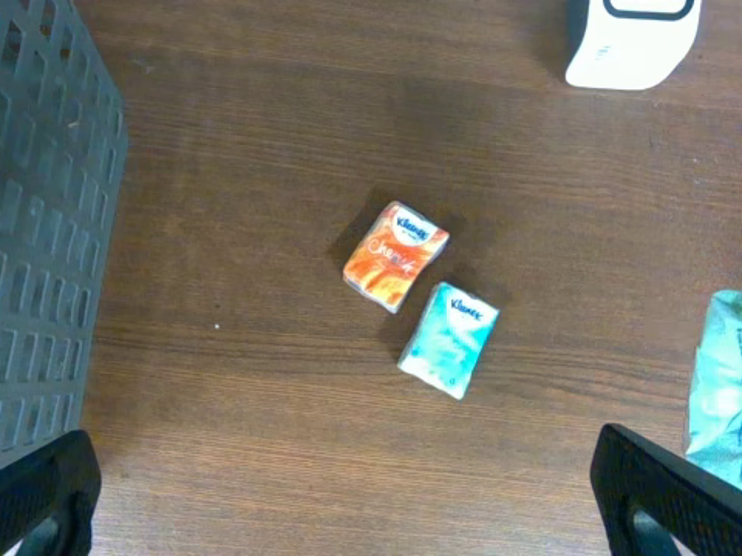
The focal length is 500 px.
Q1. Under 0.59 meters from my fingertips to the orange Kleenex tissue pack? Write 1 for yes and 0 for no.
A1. 1

